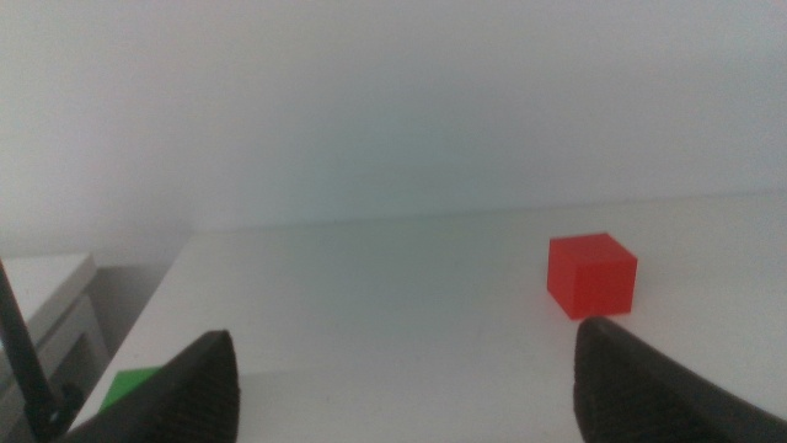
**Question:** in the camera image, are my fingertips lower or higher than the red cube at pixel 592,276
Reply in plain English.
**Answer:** The fingertips are lower in the camera image.

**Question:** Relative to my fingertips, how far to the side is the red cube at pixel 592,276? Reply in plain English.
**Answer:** About 0.152m to the right, I think.

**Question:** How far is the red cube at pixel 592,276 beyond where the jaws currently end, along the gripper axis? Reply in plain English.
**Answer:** 0.290m ahead.

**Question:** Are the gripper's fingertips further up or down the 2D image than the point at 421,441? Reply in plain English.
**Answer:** In the 2D image, the gripper's fingertips appear further up.

